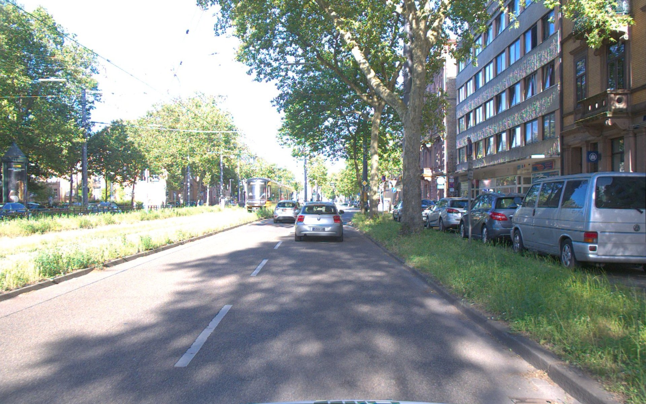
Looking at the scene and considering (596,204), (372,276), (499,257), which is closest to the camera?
(596,204)

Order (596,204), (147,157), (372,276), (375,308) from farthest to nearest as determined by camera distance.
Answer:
(147,157)
(372,276)
(596,204)
(375,308)

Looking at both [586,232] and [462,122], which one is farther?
[462,122]

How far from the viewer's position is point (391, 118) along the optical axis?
1459 inches

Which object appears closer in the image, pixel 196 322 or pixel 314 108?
pixel 196 322

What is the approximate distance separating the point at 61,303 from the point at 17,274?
1441mm

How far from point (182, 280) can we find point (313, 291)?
276cm

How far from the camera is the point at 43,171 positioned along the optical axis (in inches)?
2081

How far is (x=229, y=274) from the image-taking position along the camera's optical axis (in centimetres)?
1128

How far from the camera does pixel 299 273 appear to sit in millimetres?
11540

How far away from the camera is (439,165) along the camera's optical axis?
203ft

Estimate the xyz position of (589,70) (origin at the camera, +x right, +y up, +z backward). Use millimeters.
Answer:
(12838, 5979, -26698)

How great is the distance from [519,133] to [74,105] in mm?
41538

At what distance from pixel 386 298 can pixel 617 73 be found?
2101 centimetres

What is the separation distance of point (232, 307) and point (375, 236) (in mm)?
13418

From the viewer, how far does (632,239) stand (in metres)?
9.61

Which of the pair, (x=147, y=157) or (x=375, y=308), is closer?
(x=375, y=308)

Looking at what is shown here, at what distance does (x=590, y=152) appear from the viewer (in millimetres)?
25353

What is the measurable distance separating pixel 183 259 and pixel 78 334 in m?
8.16

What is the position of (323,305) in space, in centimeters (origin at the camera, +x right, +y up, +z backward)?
(-7, -151, -802)

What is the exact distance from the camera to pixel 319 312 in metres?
7.59

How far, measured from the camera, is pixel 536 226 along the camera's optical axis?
1214 cm

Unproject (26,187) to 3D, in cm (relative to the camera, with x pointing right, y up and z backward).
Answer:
(-2095, 72, -3767)
